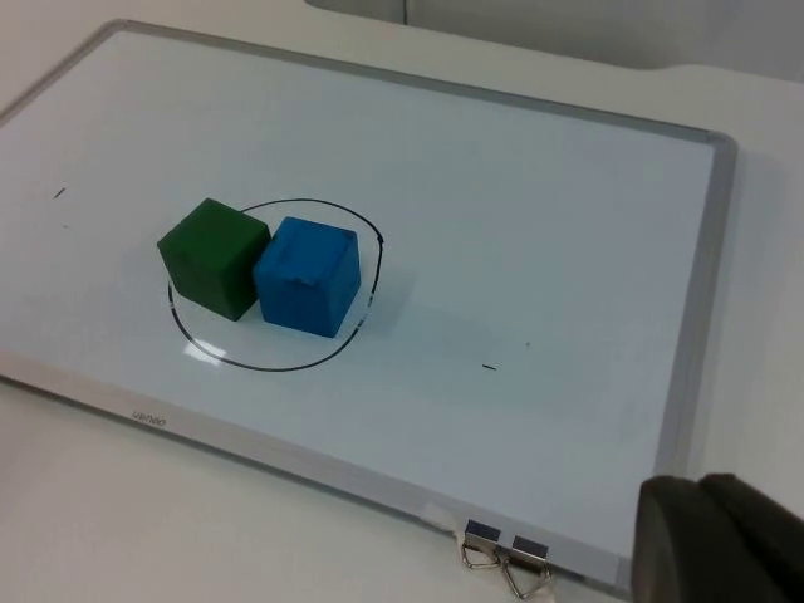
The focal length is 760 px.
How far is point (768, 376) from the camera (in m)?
0.466
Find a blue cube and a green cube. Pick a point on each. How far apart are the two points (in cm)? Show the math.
Blue cube: at (308, 269), depth ≈ 45.1 cm
Green cube: at (210, 251), depth ≈ 46.6 cm
Difference across the image ≈ 6.2 cm
Depth difference = 46.6 − 45.1 = 1.5 cm
Total distance = √(difference across the image² + depth difference²) = √(6.2² + 1.5²) = 6.4 cm
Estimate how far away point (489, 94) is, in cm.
65.6
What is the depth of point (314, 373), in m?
0.467
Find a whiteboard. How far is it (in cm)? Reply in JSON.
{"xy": [506, 382], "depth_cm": 46.0}
